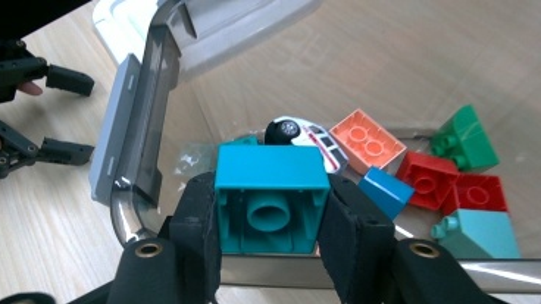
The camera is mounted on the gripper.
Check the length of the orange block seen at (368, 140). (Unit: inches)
1.9 inches.
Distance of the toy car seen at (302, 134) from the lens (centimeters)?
22.7 centimeters.
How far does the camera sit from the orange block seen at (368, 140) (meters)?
0.243 meters.
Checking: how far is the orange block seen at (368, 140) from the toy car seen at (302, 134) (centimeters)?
5.6 centimeters.
